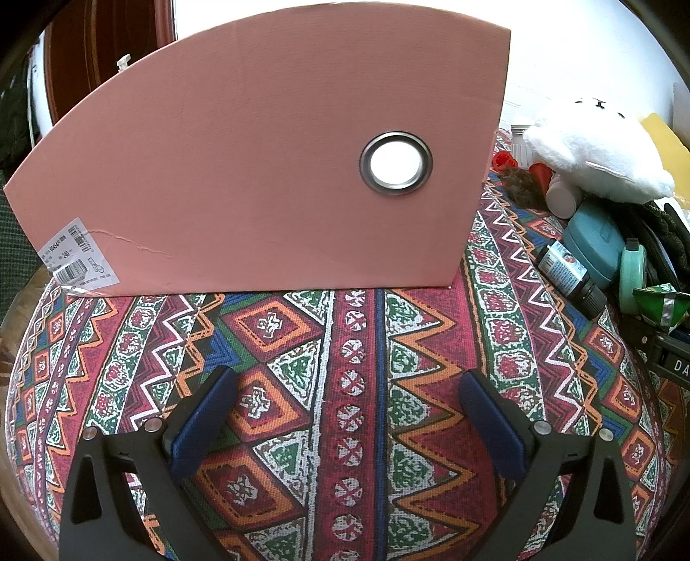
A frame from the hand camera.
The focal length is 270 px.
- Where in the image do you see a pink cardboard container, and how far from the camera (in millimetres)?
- (258,164), 94 mm
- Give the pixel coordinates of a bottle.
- (564,272)
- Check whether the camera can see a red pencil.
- no
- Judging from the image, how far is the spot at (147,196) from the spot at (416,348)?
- ~154 mm
